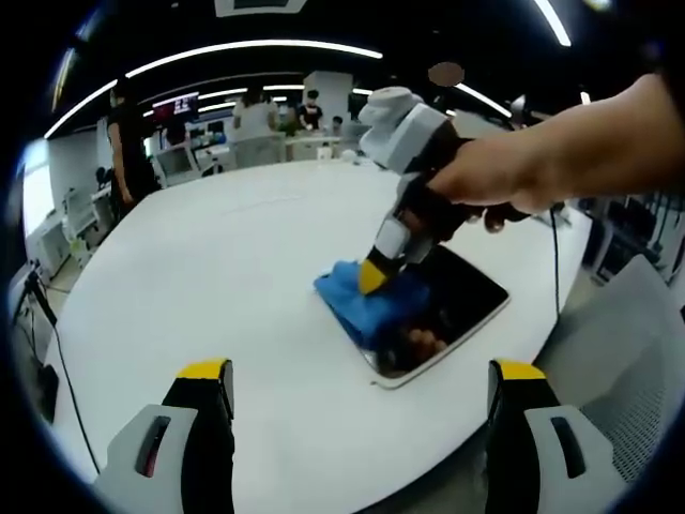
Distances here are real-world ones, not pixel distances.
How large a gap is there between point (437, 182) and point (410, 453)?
20.3 centimetres

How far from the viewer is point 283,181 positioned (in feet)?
2.396

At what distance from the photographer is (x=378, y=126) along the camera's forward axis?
15.9 centimetres

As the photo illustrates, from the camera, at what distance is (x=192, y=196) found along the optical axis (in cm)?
63.0

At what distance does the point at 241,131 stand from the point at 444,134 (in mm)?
1781

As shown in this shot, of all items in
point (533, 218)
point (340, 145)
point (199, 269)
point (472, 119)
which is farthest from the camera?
point (340, 145)

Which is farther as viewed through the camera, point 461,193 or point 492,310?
point 492,310

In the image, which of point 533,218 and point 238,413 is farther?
point 533,218

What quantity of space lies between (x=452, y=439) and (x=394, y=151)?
0.759 ft

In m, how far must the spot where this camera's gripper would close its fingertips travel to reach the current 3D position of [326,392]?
0.077

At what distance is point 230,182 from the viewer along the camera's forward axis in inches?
29.60

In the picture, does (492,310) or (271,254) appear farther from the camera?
(271,254)

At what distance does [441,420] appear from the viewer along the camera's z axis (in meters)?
0.144

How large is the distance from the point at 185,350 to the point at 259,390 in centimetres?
10.0

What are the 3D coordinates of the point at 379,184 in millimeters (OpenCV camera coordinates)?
(85, -255, 721)

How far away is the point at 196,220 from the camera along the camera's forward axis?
455 mm

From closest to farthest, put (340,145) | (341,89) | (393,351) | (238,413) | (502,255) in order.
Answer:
(238,413) < (393,351) < (502,255) < (340,145) < (341,89)

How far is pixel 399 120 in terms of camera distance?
0.489 feet

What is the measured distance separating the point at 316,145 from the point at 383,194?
2707mm

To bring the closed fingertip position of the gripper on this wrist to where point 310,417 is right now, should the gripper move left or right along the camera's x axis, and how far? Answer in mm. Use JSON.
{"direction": "left", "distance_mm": 31}

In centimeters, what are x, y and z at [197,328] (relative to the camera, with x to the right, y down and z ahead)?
(-17.8, 7.6, 20.6)

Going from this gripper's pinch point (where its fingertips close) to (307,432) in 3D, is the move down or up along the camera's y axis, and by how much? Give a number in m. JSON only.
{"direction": "down", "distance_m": 0.080}

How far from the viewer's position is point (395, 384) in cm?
17.2

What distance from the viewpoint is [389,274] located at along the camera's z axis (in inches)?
8.05

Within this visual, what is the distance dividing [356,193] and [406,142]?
48.9cm

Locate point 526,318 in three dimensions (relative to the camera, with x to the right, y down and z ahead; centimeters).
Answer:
(23.6, 7.8, 23.8)

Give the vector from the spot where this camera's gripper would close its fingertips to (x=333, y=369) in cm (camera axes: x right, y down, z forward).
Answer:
(-1.6, 4.7, 6.3)
